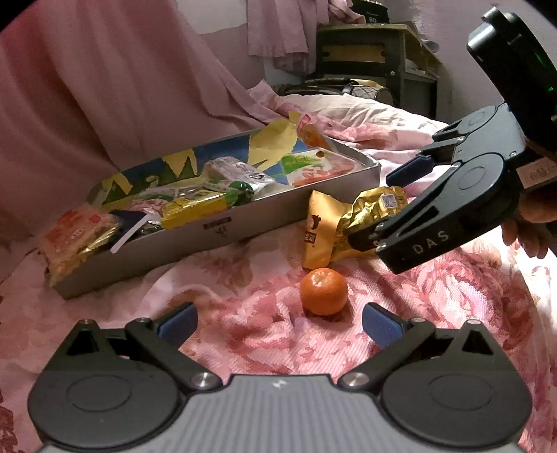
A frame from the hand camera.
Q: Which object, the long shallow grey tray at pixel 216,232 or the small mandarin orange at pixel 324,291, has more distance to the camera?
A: The long shallow grey tray
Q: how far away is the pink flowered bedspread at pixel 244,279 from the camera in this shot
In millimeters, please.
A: Roughly 201 mm
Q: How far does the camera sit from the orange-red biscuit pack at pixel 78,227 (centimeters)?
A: Roughly 18.2 cm
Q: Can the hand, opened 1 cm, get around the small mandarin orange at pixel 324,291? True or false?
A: False
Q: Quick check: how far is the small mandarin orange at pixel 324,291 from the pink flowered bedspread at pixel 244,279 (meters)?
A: Roughly 0.066 m
